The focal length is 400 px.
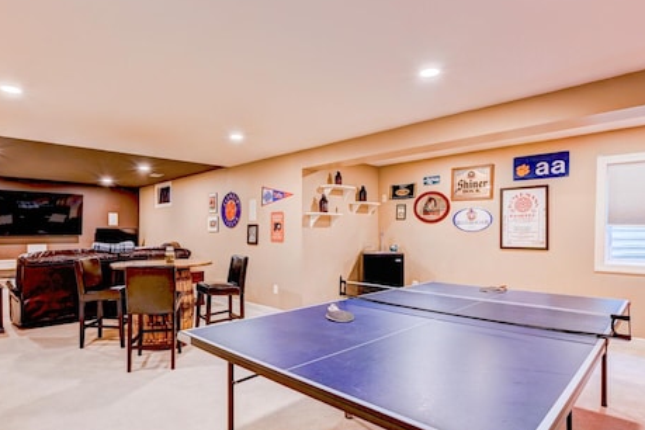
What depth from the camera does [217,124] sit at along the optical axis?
170 inches

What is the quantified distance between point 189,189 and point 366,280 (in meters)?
4.22

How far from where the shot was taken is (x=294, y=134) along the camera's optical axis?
474 centimetres

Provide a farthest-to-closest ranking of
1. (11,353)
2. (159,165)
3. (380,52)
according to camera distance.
(159,165)
(11,353)
(380,52)

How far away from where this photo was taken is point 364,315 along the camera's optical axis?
2477 mm

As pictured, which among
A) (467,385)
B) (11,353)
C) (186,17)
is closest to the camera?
(467,385)

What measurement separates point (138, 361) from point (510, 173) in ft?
16.4

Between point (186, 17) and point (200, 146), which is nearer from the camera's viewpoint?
point (186, 17)

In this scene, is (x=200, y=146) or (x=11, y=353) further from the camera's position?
(x=200, y=146)

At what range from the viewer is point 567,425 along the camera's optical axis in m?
2.40

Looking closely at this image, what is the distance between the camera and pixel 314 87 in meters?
3.29

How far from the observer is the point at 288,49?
8.58ft

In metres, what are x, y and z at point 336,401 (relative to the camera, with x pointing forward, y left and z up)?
(1.30, -0.04, -0.62)

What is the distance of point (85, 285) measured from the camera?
4438 mm

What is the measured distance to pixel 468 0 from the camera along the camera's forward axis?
6.98 ft

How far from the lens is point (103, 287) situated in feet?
16.8

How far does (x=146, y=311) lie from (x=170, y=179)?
5.43 meters

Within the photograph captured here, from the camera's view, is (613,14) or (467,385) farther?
(613,14)

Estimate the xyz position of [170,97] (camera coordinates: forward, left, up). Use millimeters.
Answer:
(3465, 1345, 1027)

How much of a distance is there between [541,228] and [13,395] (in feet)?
18.9

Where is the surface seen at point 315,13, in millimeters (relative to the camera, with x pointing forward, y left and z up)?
(2204, 47, 1087)

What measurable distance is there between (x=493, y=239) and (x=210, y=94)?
414cm

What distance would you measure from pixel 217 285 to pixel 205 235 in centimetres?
279
